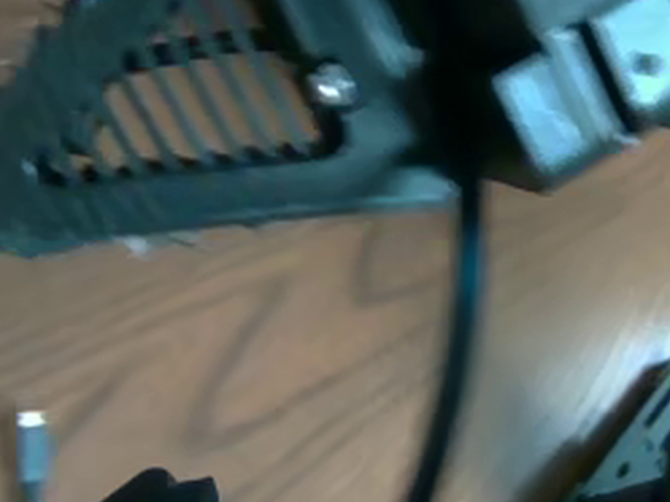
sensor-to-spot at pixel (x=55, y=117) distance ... 5 inches
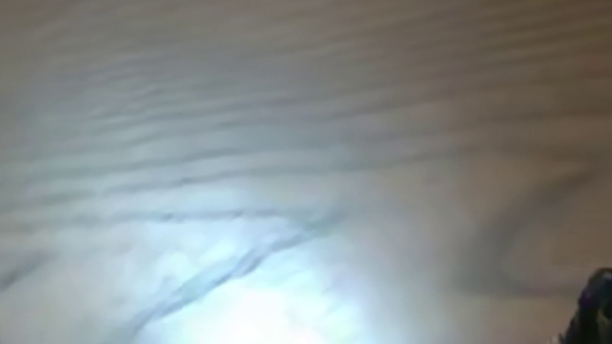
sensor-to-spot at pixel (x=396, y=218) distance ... 11 inches
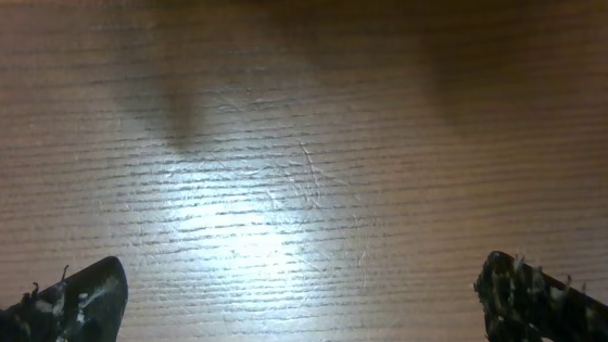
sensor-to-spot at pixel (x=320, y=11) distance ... 5 inches
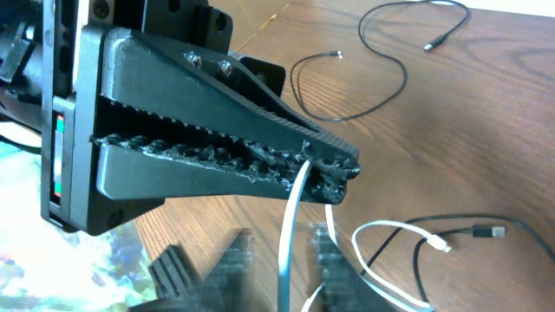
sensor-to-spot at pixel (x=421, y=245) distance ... 15 inches
